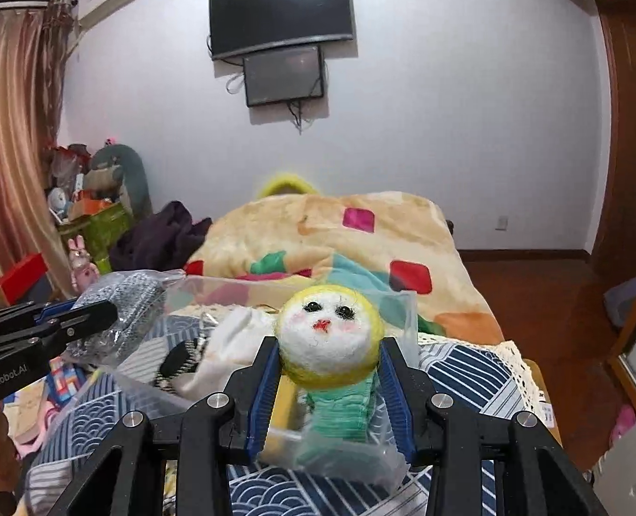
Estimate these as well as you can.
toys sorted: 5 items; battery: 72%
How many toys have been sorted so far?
5 items
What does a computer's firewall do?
Filters network traffic
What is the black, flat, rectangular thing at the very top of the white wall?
It looks like a wall-mounted TV screen.
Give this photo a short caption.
Gripper holding a doll in a bedroom
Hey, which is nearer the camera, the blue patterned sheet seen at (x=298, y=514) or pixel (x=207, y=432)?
pixel (x=207, y=432)
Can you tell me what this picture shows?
A black gripper with blue pads is around the yellow and white head of a doll, above a clear plastic bin on a blue patterned cloth, with a colourful blanket and a wall-mounted screen behind.
